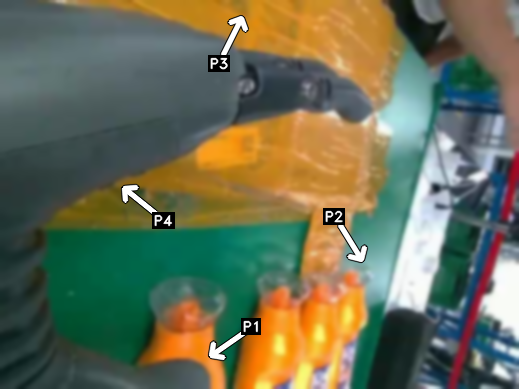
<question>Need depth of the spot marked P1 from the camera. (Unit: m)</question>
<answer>0.319</answer>
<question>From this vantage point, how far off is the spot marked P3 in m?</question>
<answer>0.321</answer>
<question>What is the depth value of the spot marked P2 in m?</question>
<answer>0.671</answer>
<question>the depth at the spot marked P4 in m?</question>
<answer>0.278</answer>
